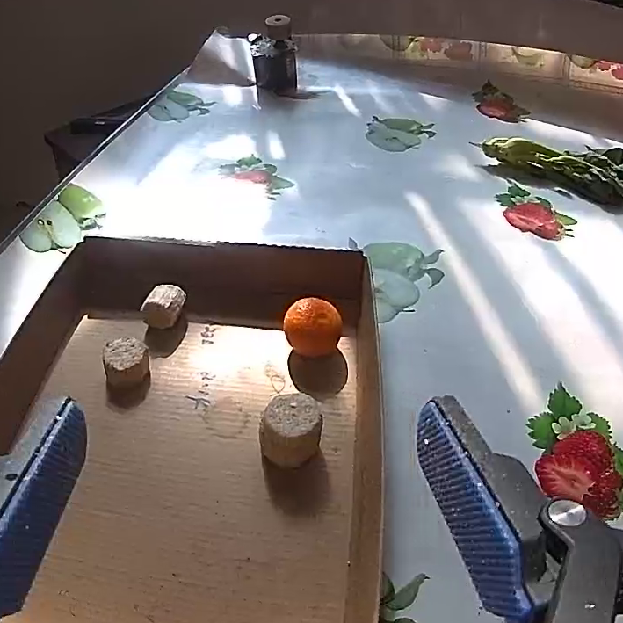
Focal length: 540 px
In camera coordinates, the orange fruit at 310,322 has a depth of 12.2 inches.
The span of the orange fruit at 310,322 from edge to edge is 1.4 inches.
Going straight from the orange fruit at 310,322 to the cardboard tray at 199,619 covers 6.9 inches.
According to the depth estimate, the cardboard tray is 7.9 inches from the camera.
